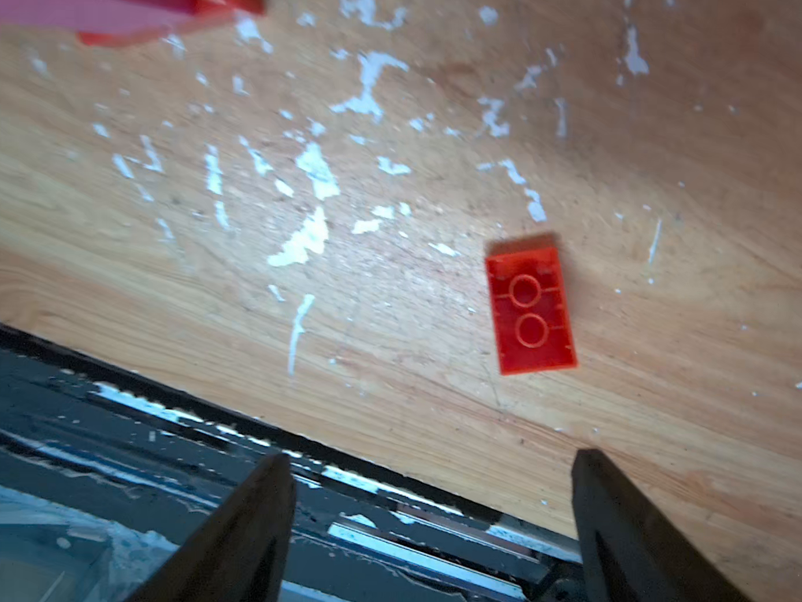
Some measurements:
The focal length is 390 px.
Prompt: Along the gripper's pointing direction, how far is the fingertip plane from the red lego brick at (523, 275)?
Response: Roughly 87mm ahead of the tips.

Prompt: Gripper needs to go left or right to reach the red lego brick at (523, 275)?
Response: Right!

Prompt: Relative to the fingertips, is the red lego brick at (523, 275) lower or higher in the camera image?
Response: The red lego brick at (523, 275) is higher in the camera image.

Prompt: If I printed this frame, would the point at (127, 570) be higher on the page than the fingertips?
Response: No.

